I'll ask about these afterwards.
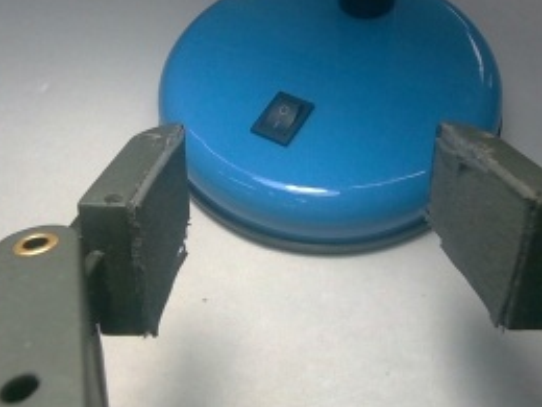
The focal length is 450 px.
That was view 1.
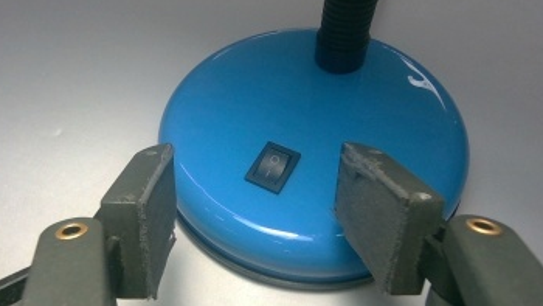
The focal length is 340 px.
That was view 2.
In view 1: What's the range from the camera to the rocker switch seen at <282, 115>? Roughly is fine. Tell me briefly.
About 16 cm.
